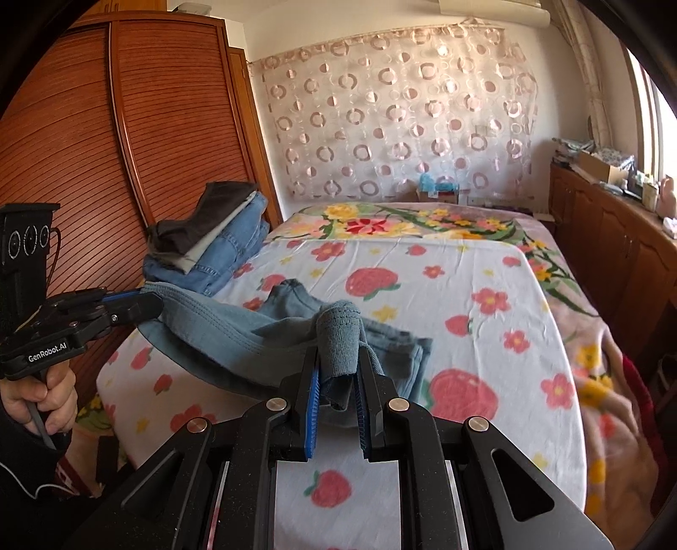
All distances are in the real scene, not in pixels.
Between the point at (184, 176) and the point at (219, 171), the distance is 228 mm.
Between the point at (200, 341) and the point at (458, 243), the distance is 412 mm.
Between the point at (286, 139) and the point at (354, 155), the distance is 619 mm.
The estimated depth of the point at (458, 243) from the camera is 430 mm.
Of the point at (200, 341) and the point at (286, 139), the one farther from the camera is the point at (286, 139).
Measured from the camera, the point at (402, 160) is 1903 mm away.
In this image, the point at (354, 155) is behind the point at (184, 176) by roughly 1063 mm.
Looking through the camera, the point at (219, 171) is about 1144 mm away.
